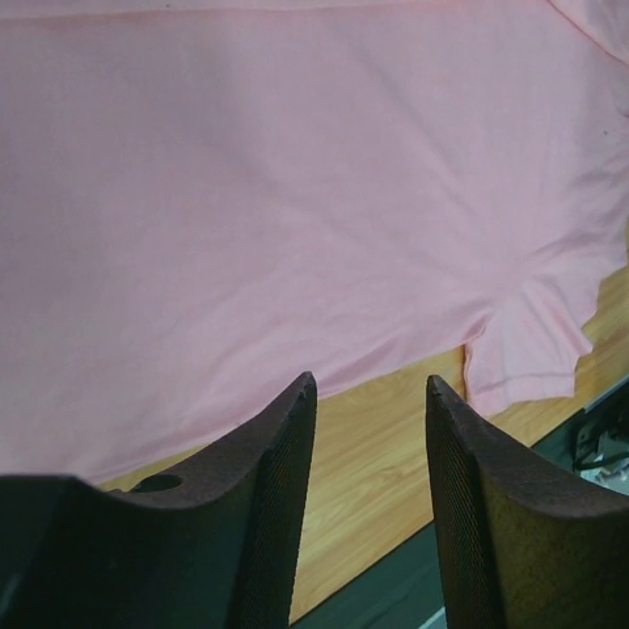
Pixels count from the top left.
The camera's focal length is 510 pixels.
**Question:** If I wanted my jaws lined up with the pink cloth at (223,199), how far would I slide sideways? [mm]
**Answer:** left 73

**Question:** Tell me the distance from the camera to the pink cloth at (223,199). [mm]
**Answer:** 252

